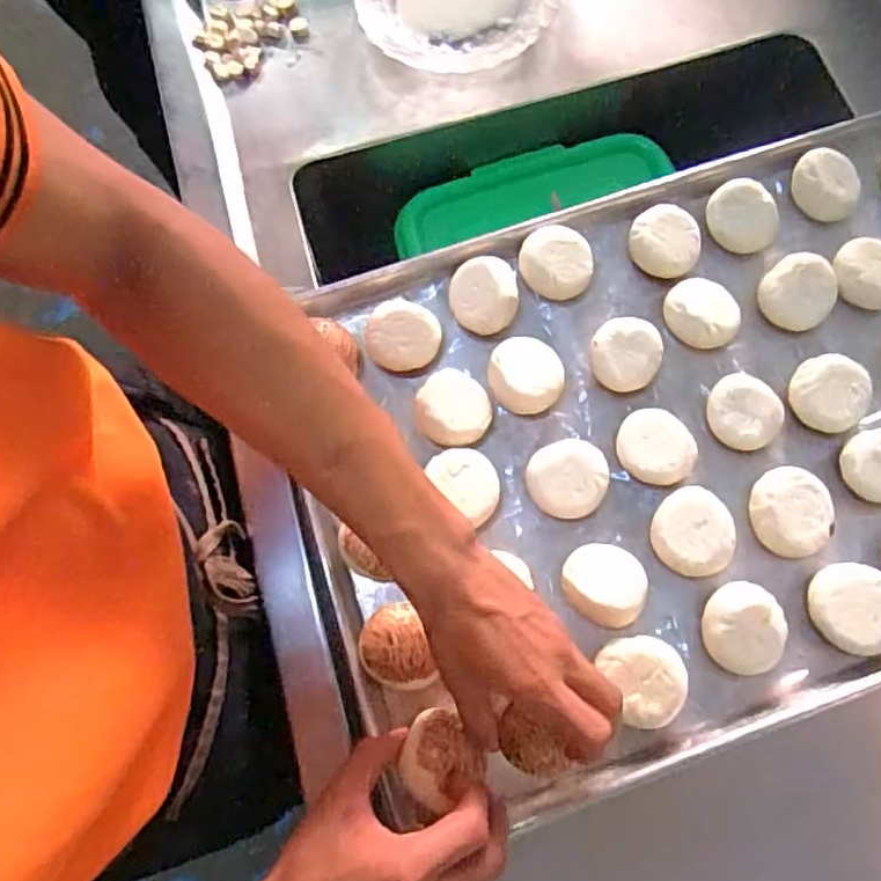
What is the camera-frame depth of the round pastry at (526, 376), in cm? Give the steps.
Edges: (526, 336), (526, 416)
True size parallel to the image plane: about 6.1 cm
Size in the image = 416 - 336 = 80 px
Focal length: about 680 px
Distance from the camera = focal length * true size / size in the image = 680 * 6.1 / 80 = 51.9 cm
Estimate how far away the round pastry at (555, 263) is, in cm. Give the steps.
Edges: (555, 224), (555, 302)
True size parallel to the image plane: about 6.1 cm
Size in the image = 302 - 224 = 78 px
Distance from the camera = focal length * true size / size in the image = 680 * 6.1 / 78 = 53.2 cm
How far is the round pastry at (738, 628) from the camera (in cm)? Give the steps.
Edges: (744, 581), (744, 677)
True size parallel to the image plane: about 6.4 cm
Size in the image = 677 - 581 = 96 px
Distance from the camera = focal length * true size / size in the image = 680 * 6.4 / 96 = 45.3 cm
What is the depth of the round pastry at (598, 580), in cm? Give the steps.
Edges: (561, 585), (648, 585)
True size parallel to the image plane: about 6.0 cm
Size in the image = 648 - 561 = 87 px
Distance from the camera = focal length * true size / size in the image = 680 * 6.0 / 87 = 46.9 cm
